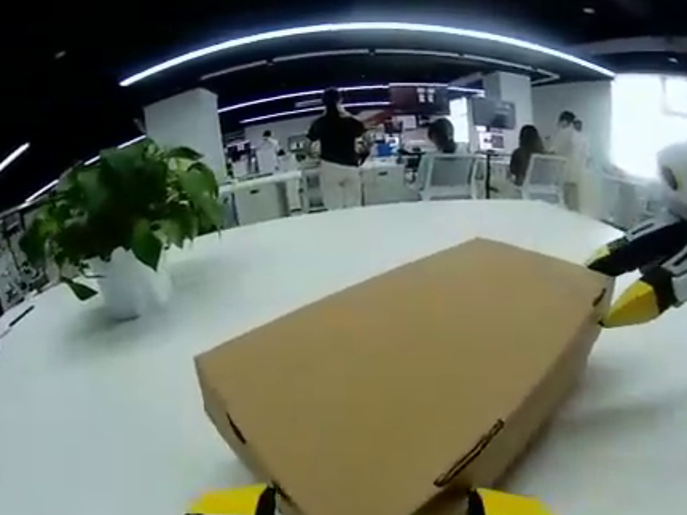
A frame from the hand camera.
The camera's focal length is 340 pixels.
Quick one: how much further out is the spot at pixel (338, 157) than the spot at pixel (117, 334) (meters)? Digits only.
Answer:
2.258
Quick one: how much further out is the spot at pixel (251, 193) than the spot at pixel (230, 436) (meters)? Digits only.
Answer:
2.878
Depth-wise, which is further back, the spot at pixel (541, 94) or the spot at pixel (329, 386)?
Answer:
spot at pixel (541, 94)
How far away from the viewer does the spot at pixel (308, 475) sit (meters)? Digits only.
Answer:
0.096
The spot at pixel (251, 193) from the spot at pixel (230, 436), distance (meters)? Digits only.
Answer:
3.067
